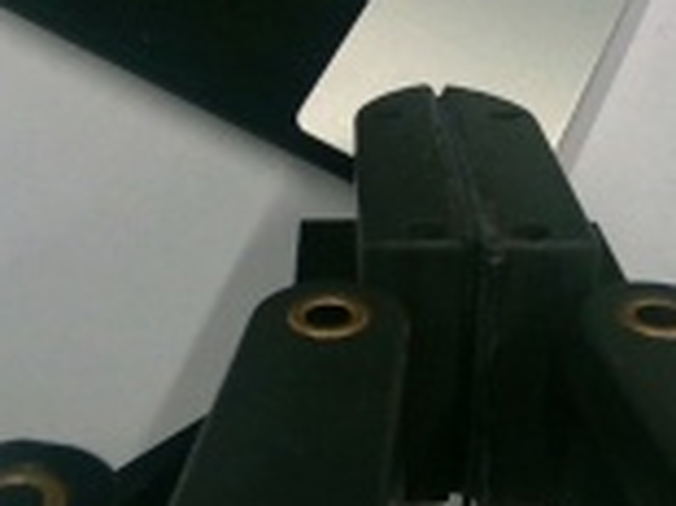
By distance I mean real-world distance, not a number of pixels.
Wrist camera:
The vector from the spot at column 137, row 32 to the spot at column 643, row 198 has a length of 6.6 cm.
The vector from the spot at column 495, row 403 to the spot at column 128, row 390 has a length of 4.1 cm.
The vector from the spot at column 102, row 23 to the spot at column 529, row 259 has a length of 6.7 cm.
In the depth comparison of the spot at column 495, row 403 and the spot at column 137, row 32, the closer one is the spot at column 495, row 403.
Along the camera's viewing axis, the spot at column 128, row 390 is 10.1 cm out.
